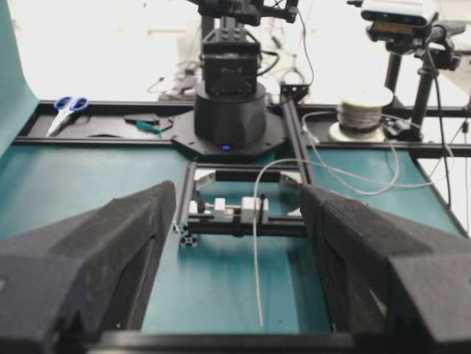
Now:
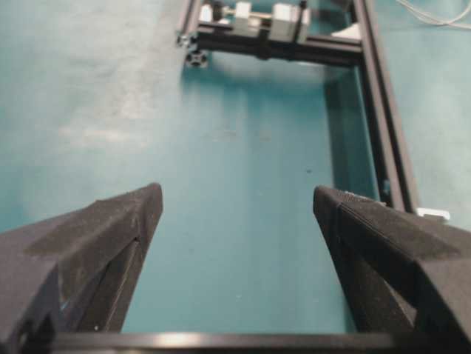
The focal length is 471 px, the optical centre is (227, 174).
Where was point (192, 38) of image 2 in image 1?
[184, 227]
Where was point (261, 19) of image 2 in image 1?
[233, 209]
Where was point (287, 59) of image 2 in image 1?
[257, 235]
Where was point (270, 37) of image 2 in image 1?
[241, 221]
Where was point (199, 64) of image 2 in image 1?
[191, 244]
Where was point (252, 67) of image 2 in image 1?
[231, 243]
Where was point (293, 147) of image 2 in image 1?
[267, 302]
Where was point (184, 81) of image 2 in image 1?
[180, 259]
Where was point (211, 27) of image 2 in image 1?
[198, 217]
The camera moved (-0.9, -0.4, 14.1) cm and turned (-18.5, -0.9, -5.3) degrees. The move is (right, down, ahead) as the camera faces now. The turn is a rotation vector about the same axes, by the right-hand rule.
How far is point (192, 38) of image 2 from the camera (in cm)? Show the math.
In image 1: (184, 227)
Lens distortion: small
Corrected for the turn = (184, 227) rotated by (18.5, 0.9, 5.3) degrees = (193, 69)
Disparity in y = 69 − 38 = 31 px
Pixels from centre = 69 − 174 = -105 px
Depth = (focal length × move down − pixels from centre × move ahead) / disparity = (471 × (-0.4) − (-105) × 14.1) / 31 = (-188.4 − (-1480.5)) / 31 = 1292.1 / 31 = 41.7 cm
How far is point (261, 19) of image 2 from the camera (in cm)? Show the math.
In image 1: (233, 209)
Lens distortion: small
Corrected for the turn = (233, 209) rotated by (18.5, 0.9, 5.3) degrees = (245, 55)
Disparity in y = 55 − 19 = 36 px
Pixels from centre = 55 − 174 = -119 px
Depth = (focal length × move down − pixels from centre × move ahead) / disparity = (471 × (-0.4) − (-119) × 14.1) / 36 = (-188.4 − (-1677.9)) / 36 = 1489.5 / 36 = 41.4 cm
